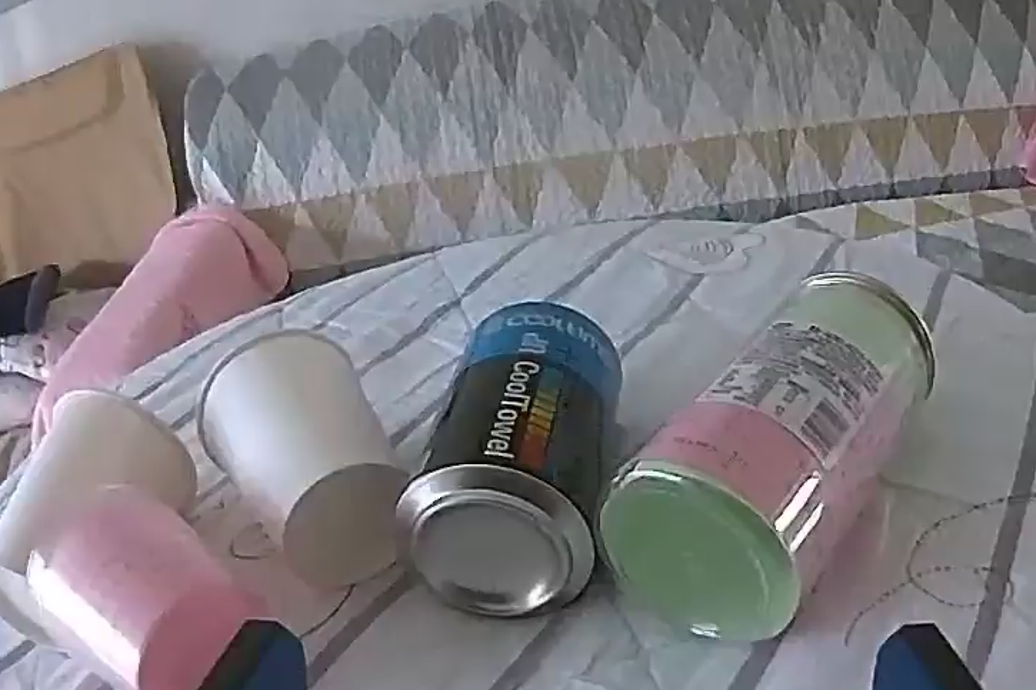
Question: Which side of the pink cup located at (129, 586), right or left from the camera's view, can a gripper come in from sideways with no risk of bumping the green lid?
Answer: left

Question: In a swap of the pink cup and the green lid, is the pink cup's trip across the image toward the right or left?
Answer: right

